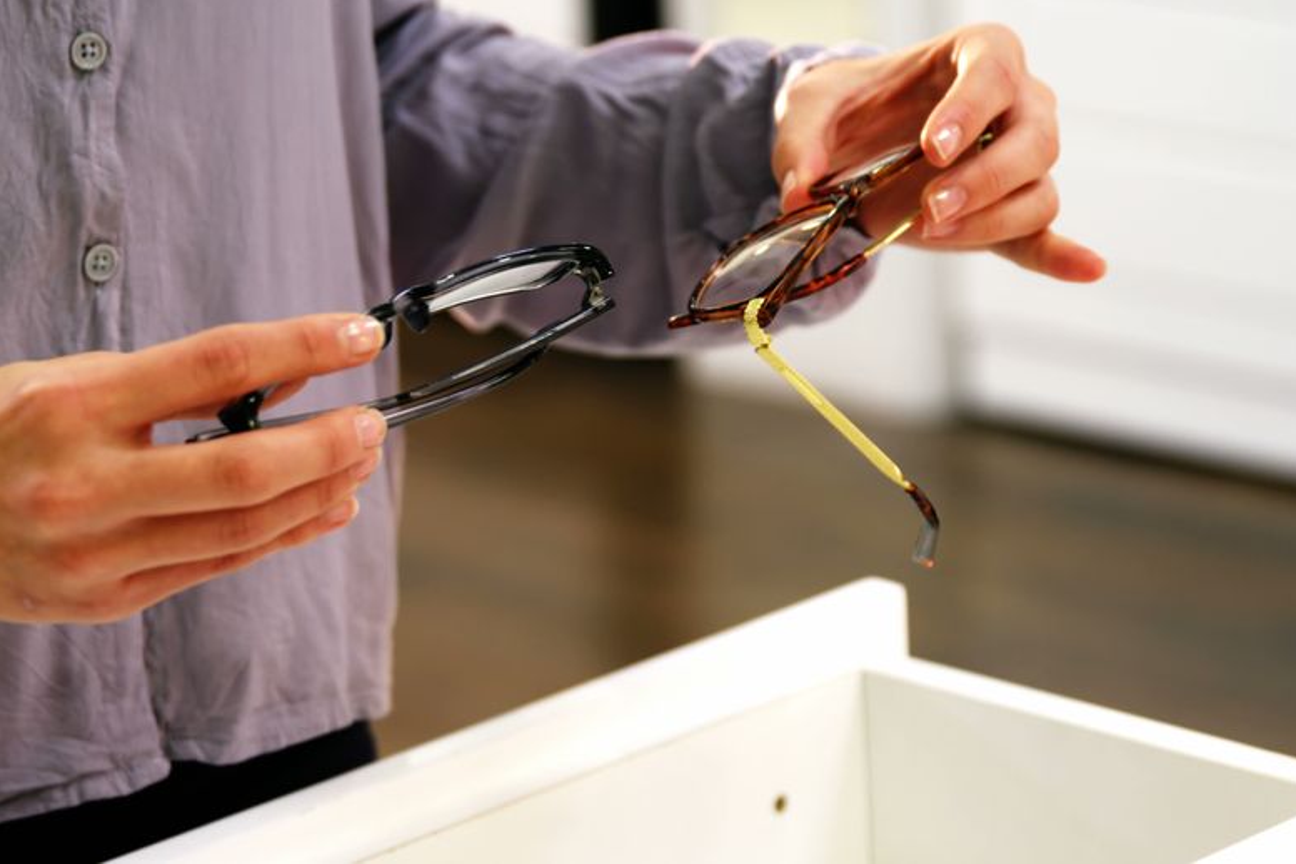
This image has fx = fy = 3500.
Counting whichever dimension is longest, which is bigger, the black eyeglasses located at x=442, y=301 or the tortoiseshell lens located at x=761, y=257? the black eyeglasses
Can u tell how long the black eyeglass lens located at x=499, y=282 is 5 centimeters
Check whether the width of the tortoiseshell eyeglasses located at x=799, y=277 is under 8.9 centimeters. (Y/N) N
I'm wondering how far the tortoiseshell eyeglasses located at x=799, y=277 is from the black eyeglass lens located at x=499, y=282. 15 centimeters
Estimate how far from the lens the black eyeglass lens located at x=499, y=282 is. 106 centimeters
